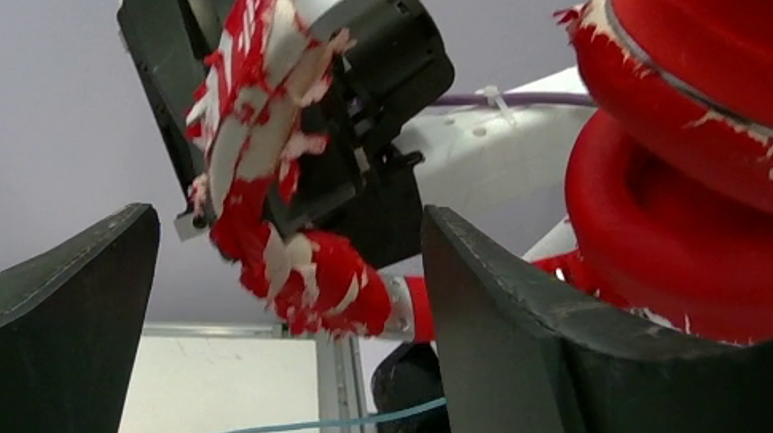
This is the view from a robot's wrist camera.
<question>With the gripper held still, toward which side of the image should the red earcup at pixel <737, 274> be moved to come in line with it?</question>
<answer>left</answer>
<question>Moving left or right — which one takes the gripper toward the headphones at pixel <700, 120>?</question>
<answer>right</answer>
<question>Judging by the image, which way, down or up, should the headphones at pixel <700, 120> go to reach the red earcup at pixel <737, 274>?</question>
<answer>down</answer>
